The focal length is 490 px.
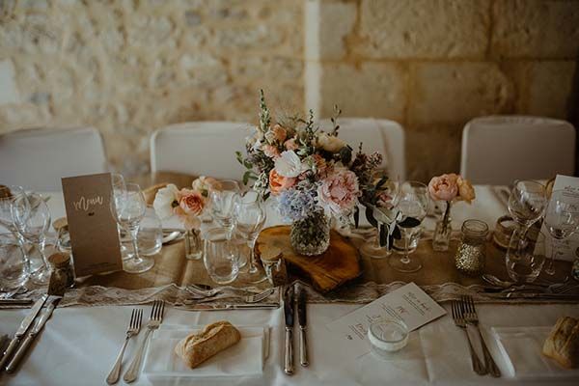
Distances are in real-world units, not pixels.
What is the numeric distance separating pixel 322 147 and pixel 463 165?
113 centimetres

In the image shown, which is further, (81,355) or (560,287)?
(560,287)

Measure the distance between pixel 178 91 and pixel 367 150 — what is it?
131 centimetres

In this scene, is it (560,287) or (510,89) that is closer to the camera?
(560,287)

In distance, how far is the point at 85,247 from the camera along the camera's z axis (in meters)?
1.25

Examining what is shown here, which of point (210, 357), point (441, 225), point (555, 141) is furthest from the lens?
point (555, 141)

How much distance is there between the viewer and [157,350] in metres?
1.00

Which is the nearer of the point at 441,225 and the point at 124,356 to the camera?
the point at 124,356

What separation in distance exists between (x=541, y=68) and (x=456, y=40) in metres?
0.50

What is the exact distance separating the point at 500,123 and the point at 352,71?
78 cm

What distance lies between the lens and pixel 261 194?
4.06 ft

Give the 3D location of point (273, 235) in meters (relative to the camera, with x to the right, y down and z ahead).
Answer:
(-0.05, 0.12, 1.41)

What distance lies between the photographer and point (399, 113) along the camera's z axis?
2643 millimetres

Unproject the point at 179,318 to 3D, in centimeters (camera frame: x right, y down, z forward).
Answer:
(-25, 29, 112)

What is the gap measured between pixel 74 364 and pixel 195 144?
44.9 inches

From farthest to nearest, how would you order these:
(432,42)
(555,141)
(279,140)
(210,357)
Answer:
(432,42), (555,141), (279,140), (210,357)

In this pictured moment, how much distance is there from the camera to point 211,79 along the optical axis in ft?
9.10

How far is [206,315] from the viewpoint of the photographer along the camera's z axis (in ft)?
3.71

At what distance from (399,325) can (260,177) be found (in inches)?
18.8

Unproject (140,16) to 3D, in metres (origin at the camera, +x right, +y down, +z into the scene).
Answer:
(-0.81, -0.95, 2.63)

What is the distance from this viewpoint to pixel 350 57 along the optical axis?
251 cm

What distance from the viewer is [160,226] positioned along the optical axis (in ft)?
4.76

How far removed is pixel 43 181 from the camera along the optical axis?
6.46ft
